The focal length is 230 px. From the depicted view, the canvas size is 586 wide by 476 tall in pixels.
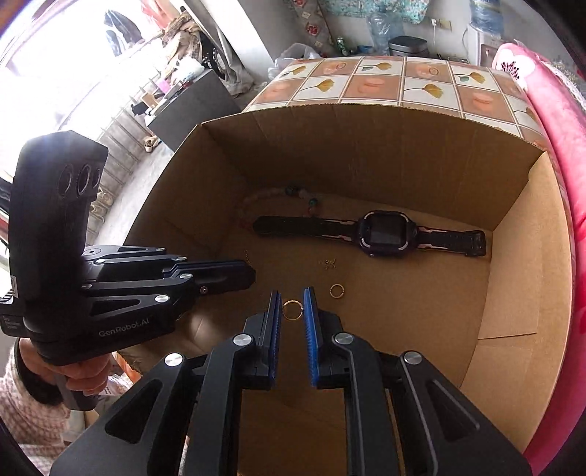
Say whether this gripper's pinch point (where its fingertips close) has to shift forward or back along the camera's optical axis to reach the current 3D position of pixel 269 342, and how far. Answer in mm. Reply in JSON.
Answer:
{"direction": "back", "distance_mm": 49}

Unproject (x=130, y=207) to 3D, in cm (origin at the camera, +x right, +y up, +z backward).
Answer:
(-132.2, 29.0, -150.9)

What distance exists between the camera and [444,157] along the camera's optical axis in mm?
123

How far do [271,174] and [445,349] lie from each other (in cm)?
24.5

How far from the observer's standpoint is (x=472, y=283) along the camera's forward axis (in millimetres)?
147

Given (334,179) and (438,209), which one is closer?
(438,209)

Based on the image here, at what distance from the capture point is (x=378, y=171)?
171 mm

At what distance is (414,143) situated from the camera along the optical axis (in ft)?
0.419

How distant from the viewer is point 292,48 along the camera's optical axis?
3.919 feet

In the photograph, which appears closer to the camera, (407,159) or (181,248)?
(407,159)

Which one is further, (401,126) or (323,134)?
(323,134)

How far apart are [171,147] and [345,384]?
1.589 metres

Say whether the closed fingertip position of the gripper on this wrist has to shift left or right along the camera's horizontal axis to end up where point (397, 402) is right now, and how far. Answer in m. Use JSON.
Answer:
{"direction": "right", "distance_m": 0.036}

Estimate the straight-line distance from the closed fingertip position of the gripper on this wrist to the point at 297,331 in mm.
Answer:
76

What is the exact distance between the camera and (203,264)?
5.54 inches

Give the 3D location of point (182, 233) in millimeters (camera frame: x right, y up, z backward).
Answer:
(-115, 9, -220)

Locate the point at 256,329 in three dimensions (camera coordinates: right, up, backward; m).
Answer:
(-0.015, -0.037, -0.090)

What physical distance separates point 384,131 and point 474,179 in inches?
3.10

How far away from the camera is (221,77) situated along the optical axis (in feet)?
4.682

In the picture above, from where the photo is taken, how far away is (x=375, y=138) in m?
0.142

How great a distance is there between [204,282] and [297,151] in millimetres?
139

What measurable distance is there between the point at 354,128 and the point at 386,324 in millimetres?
156

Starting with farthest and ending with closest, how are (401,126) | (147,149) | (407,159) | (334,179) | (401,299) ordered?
1. (147,149)
2. (334,179)
3. (401,299)
4. (407,159)
5. (401,126)

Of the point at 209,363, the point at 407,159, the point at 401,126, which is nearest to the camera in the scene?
the point at 209,363

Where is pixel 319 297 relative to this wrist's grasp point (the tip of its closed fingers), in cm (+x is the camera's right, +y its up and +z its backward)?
(2.5, -1.4, -6.8)

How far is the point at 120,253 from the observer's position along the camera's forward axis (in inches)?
5.15

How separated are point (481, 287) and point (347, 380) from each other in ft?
0.543
